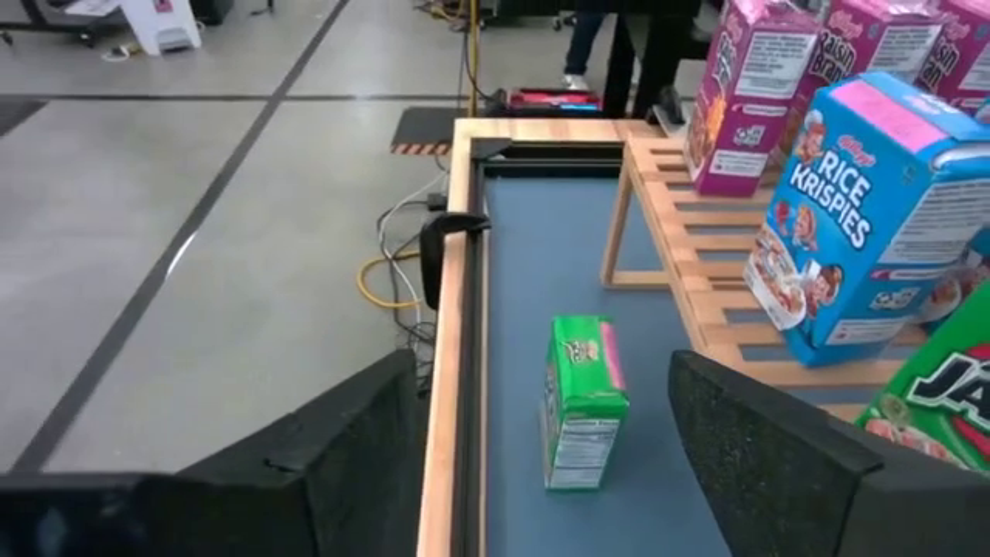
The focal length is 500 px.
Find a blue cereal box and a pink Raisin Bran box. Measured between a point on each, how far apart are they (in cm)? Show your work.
Blue cereal box: at (877, 211), depth ≈ 20.3 cm
Pink Raisin Bran box: at (877, 33), depth ≈ 30.3 cm
Gap across the image ≈ 14.5 cm
Depth gap = 30.3 - 20.3 = 10.0 cm
Total distance = √(gap across the image² + depth gap²) = √(14.5² + 10.0²) = 17.6 cm
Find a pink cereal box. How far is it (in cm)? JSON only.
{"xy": [764, 39], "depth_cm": 29.2}
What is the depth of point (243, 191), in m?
2.07
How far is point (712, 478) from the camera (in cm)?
8.9
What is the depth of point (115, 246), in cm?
181.5
